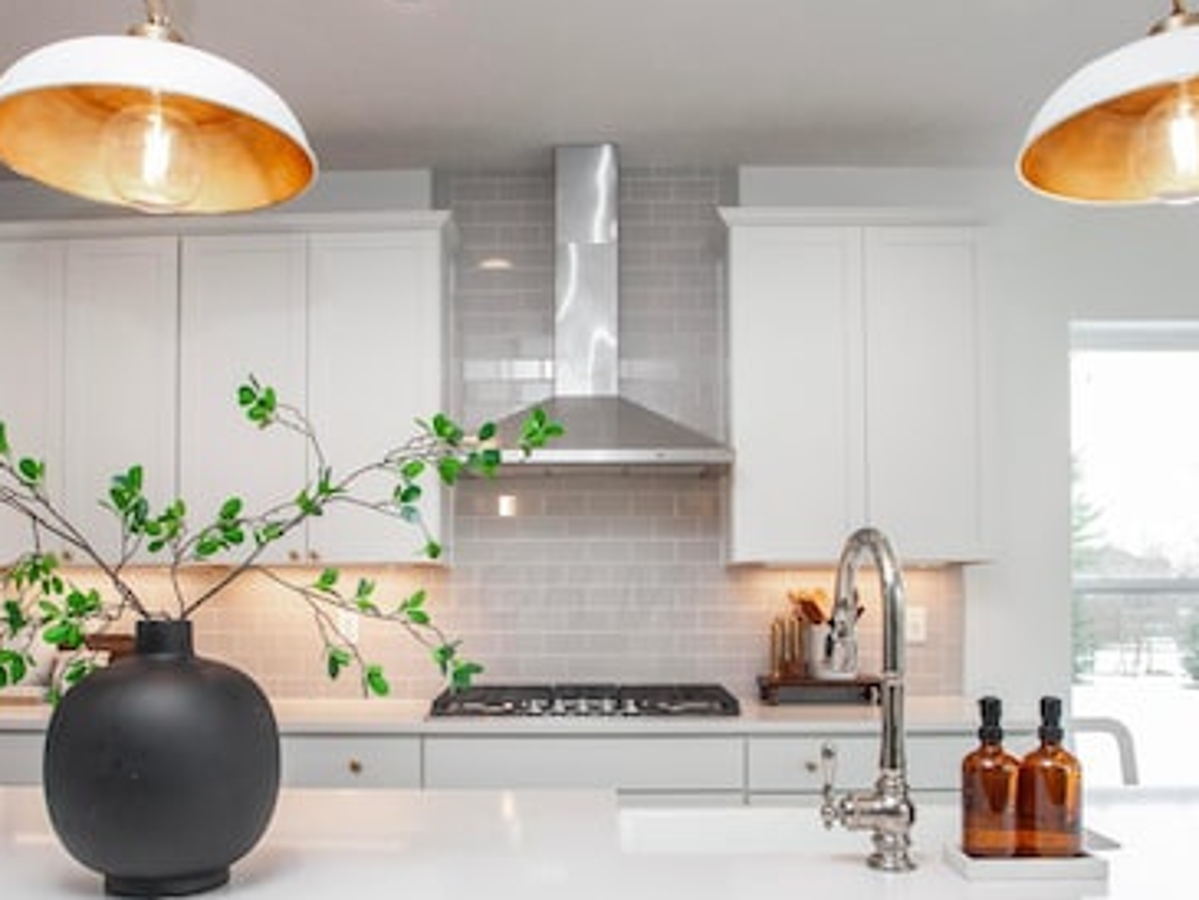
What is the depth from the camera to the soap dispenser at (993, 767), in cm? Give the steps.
Opposite edges: (989, 696), (989, 859)
Physical size parallel to the image plane ≈ 21.5 cm
Size in the image = 859 − 696 = 163 px
Focal length ≈ 1040 px
Depth = focal length × physical size / size in the image = 1040 × 21.5 / 163 = 137.2 cm
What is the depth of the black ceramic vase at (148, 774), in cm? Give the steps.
Opposite edges: (162, 618), (162, 898)
Physical size parallel to the image plane ≈ 32.4 cm
Size in the image = 898 − 618 = 280 px
Depth = focal length × physical size / size in the image = 1040 × 32.4 / 280 = 120.3 cm
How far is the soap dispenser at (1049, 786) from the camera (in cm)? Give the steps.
Opposite edges: (1049, 695), (1049, 858)
Physical size parallel to the image plane ≈ 21.2 cm
Size in the image = 858 − 695 = 163 px
Depth = focal length × physical size / size in the image = 1040 × 21.2 / 163 = 135.3 cm
